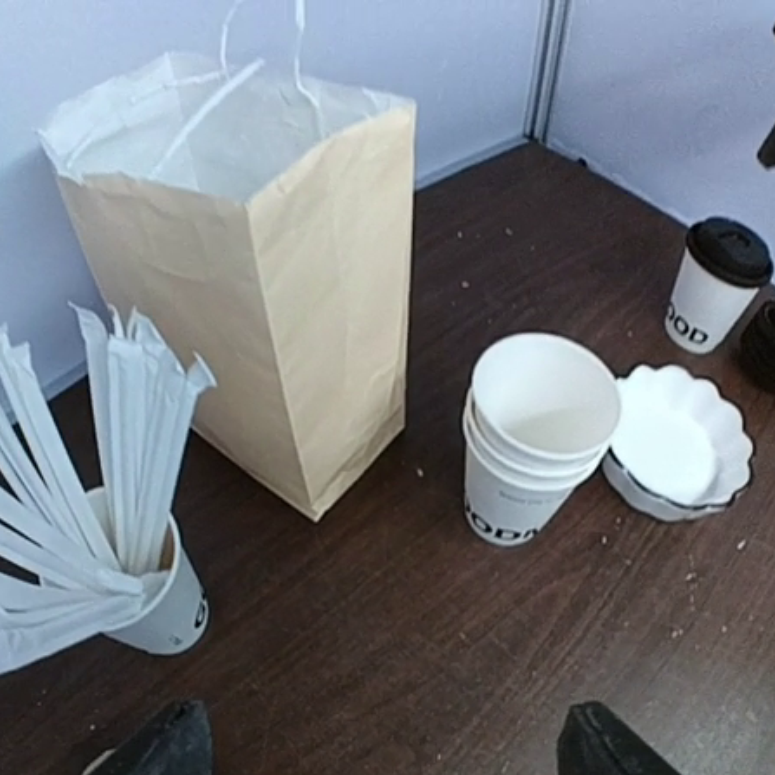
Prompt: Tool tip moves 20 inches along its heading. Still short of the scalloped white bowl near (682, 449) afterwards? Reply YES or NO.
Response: NO

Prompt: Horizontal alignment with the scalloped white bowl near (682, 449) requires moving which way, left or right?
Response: Right

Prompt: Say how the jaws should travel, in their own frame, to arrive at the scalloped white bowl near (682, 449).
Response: Right 9.9 inches, then down 4.4 inches, then forward 13.5 inches

